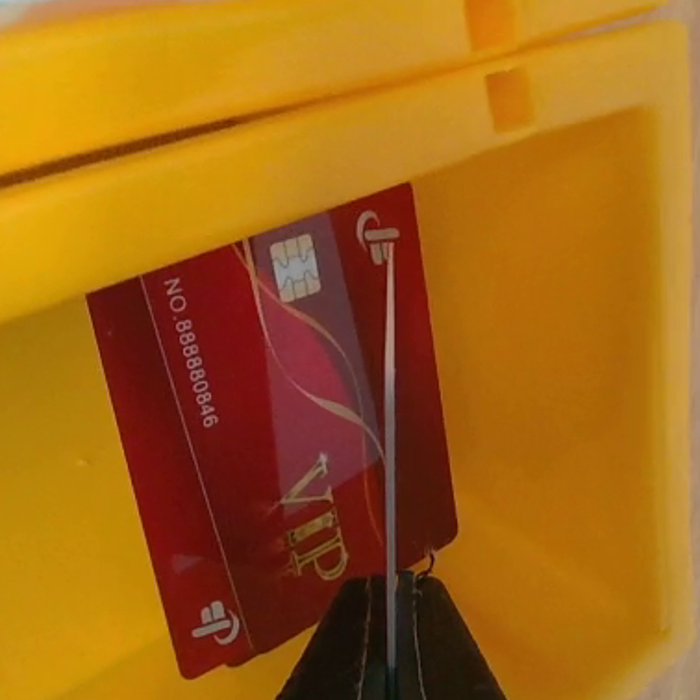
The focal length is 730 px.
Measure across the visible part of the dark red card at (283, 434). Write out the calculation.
Actual size ≈ 6.3 cm
Edge pixels: (130, 474), (438, 395)
Size in pixels = √((438 - 130)² + (474 - 395)²) = 318 px
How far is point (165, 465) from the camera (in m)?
0.12
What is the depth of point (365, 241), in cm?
13.1
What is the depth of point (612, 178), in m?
0.11
